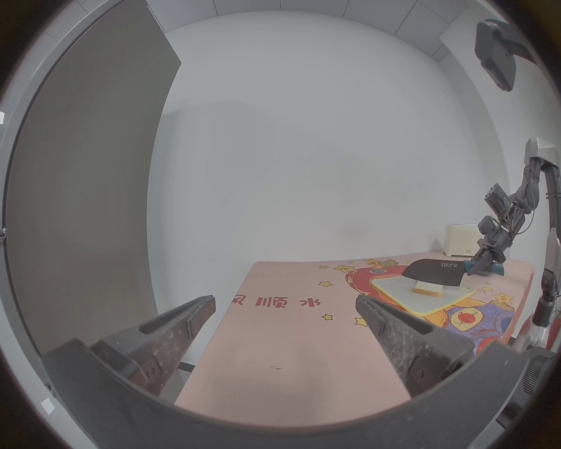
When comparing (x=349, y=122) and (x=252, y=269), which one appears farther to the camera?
(x=349, y=122)

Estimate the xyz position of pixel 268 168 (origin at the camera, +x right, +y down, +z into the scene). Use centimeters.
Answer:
(-5.0, -23.6, 62.8)

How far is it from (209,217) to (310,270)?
1.537 ft

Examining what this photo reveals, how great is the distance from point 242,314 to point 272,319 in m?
0.06

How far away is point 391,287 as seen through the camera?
0.32 meters

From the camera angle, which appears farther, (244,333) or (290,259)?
(290,259)

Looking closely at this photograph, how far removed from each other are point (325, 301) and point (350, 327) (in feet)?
0.31

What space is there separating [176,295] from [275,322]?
658mm

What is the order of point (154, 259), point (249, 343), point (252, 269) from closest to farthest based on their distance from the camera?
point (249, 343)
point (252, 269)
point (154, 259)

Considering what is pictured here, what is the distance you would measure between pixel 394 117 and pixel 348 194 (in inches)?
23.89

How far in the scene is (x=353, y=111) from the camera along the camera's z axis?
633mm

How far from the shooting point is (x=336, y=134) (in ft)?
2.08

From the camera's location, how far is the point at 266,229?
0.63 meters

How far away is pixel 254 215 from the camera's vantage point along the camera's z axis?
0.63 metres

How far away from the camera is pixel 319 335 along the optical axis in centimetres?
19.7

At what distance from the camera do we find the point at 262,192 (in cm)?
62.8

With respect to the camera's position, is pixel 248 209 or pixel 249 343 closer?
pixel 249 343

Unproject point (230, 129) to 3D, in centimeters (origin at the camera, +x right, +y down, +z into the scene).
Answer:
(-23.2, -43.9, 62.4)

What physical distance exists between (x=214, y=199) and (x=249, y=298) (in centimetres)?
46.2

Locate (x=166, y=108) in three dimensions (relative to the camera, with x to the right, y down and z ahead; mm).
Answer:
(-655, -662, 613)

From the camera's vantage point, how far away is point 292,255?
2.071 ft

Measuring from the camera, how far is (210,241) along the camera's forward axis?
62.4 cm

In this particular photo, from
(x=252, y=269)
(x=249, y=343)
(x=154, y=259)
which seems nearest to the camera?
(x=249, y=343)
